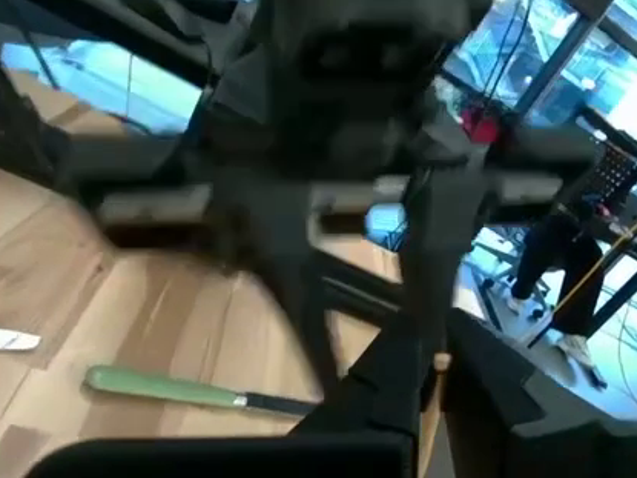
Aligning the TCP with the green-handled utensil at (112, 378) requires a shift to the left.
To point right at the green-handled utensil at (112, 378), the image-frame shift for the gripper is down.
The along-axis distance from the fingertips to the green-handled utensil at (112, 378) works out to 17.3 centimeters.
